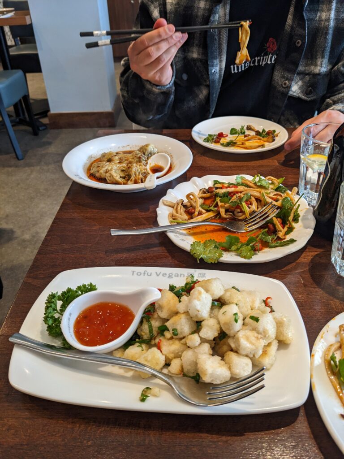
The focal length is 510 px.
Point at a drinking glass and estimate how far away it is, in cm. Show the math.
Position in the image: (314, 158)
Opposite edges: (307, 201), (320, 122)
Size in pixels = sqrt((320 - 307)^2 + (201 - 122)^2) = 80 px
Real size: about 10.4 cm
Depth = focal length * real size / size in pixels = 510 * 10.4 / 80 = 66.3 cm
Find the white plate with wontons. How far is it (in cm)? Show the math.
Position in the image: (124, 174)
Opposite edges: (62, 167), (191, 153)
Size in pixels = sqrt((191 - 62)^2 + (167 - 153)^2) = 130 px
Real size: about 18.8 cm
Depth = focal length * real size / size in pixels = 510 * 18.8 / 130 = 73.8 cm
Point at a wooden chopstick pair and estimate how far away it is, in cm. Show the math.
Position in the image: (146, 30)
Opposite edges: (81, 36), (249, 20)
Size in pixels = sqrt((249 - 81)^2 + (36 - 20)^2) = 169 px
Real size: about 21.7 cm
Depth = focal length * real size / size in pixels = 510 * 21.7 / 169 = 65.5 cm
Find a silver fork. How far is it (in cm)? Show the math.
Position in the image: (176, 383)
Opposite edges: (9, 339), (259, 390)
Size in pixels = sqrt((259 - 9)^2 + (390 - 339)^2) = 255 px
Real size: about 21.8 cm
Depth = focal length * real size / size in pixels = 510 * 21.8 / 255 = 43.6 cm
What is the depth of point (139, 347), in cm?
46.0
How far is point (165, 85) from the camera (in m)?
0.786
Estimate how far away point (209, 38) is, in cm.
82.1
